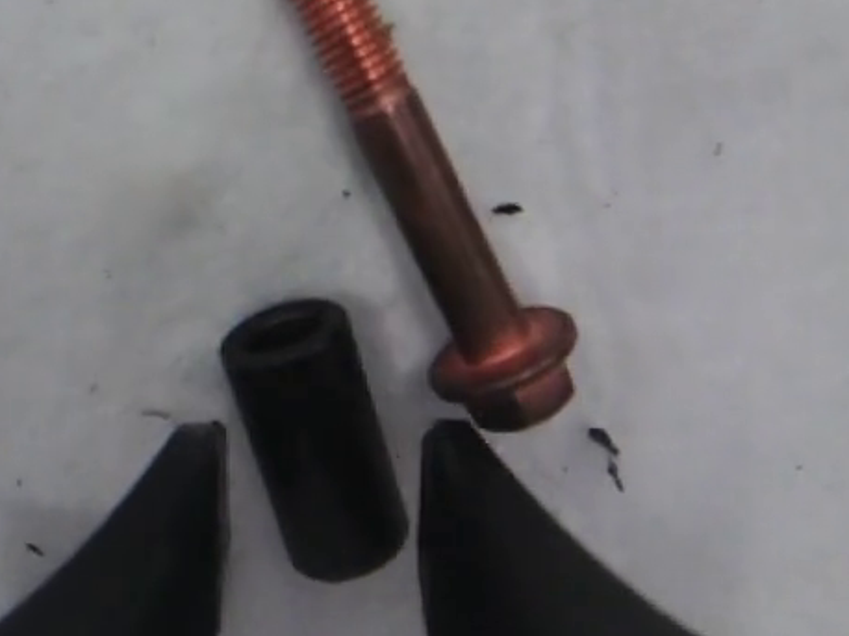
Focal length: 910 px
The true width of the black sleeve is 0.7 inches.
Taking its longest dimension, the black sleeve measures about 1.6 inches.
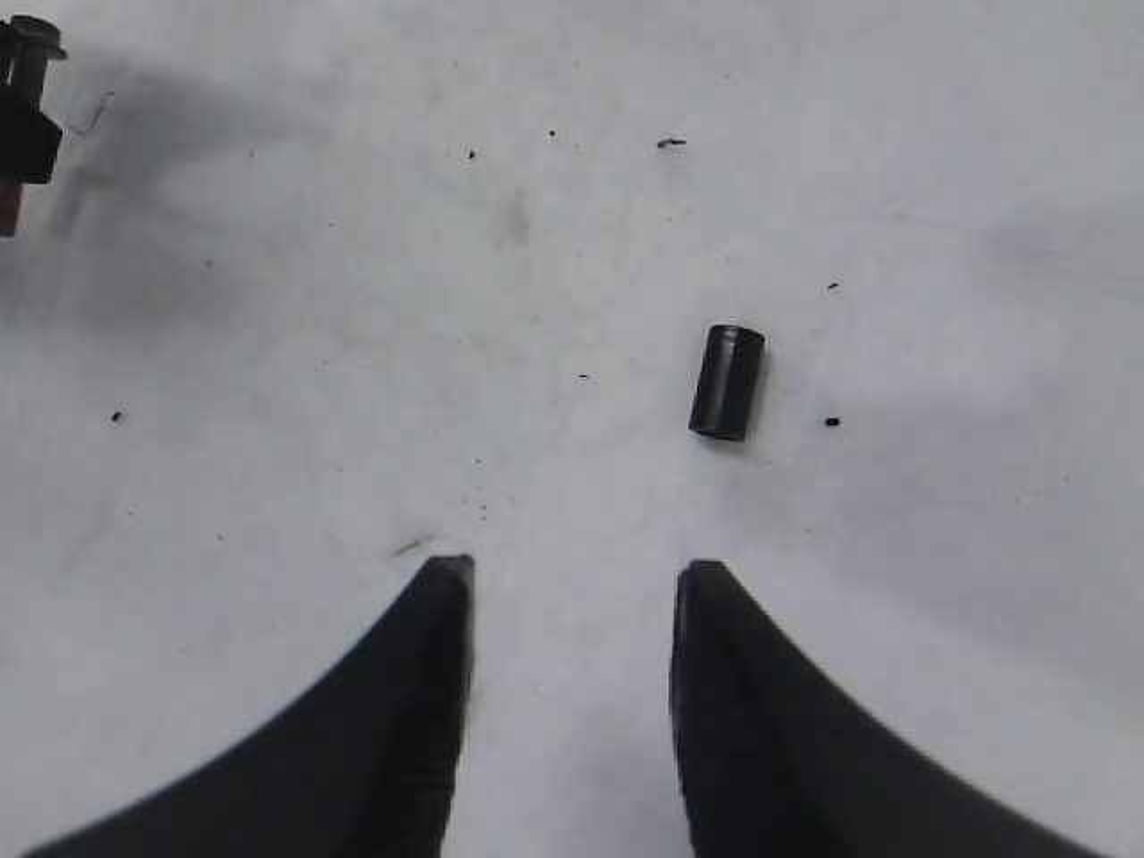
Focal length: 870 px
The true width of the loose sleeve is 0.7 inches.
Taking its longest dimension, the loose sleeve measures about 1.4 inches.
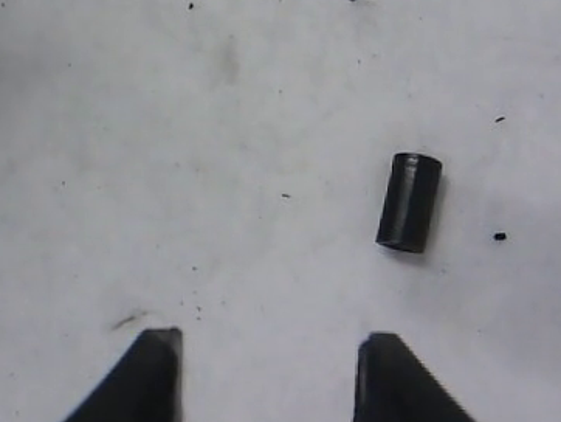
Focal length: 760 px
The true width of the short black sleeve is 0.7 inches.
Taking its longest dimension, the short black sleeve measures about 1.4 inches.
